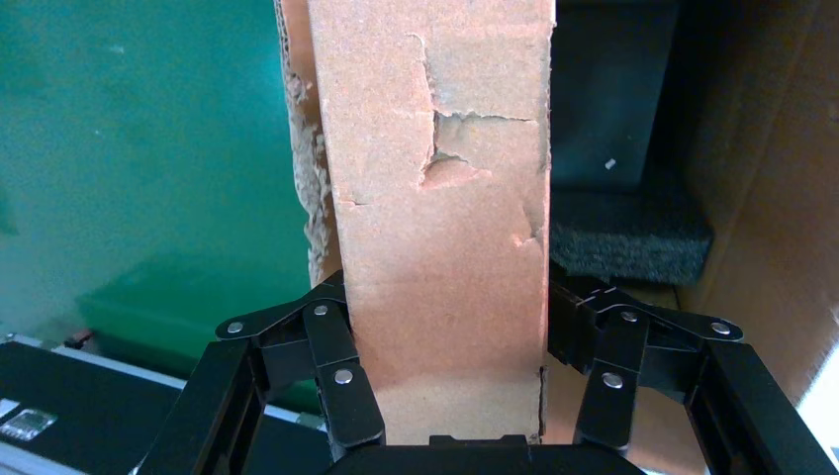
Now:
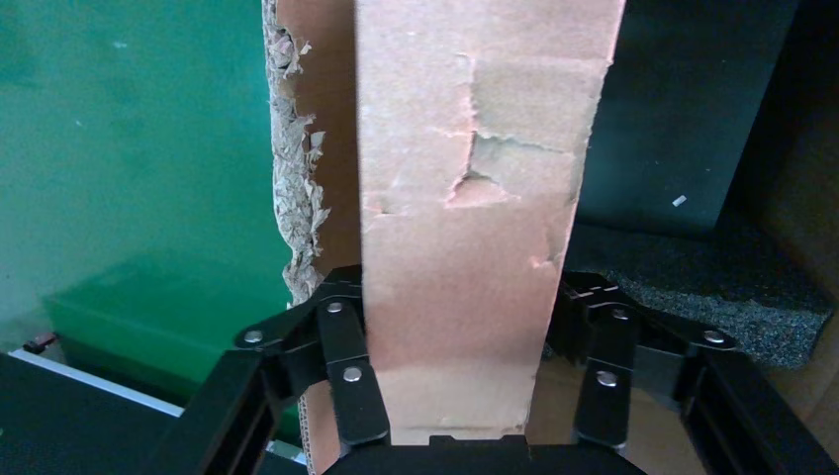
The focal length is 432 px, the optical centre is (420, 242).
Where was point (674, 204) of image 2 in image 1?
[606, 167]
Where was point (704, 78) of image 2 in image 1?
[615, 64]
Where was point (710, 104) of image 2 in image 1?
[622, 84]
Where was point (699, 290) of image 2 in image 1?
[616, 231]
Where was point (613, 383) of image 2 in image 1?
on the gripper
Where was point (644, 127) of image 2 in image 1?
[574, 105]
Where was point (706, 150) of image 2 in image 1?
[624, 121]
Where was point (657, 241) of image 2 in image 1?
[593, 197]
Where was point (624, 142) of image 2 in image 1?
[560, 119]
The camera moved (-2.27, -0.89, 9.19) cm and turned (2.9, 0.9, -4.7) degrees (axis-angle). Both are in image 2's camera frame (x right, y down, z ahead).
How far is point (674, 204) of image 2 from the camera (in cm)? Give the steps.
In image 1: (606, 167)
Lens distortion: small
Corrected for the turn = (606, 167) rotated by (-2.9, -0.9, 4.7) degrees = (601, 205)
Shift in x = 601 − 674 = -73 px
Pixels from centre = 601 − 420 = 181 px
Depth = (focal length × move right − pixels from centre × move ahead) ÷ shift = (432 × (-2.27) − 181 × 9.19) ÷ (-73) = (-980.64 − 1663.39) ÷ (-73) = -2644.03 ÷ (-73) = 36.2 cm
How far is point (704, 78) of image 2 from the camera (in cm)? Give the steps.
In image 1: (615, 64)
Lens distortion: small
Corrected for the turn = (615, 64) rotated by (-2.9, -0.9, 4.7) degrees = (616, 106)
Shift in x = 616 − 704 = -88 px
Pixels from centre = 616 − 420 = 196 px
Depth = (focal length × move right − pixels from centre × move ahead) ÷ shift = (432 × (-2.27) − 196 × 9.19) ÷ (-88) = (-980.64 − 1801.24) ÷ (-88) = -2781.88 ÷ (-88) = 31.6 cm
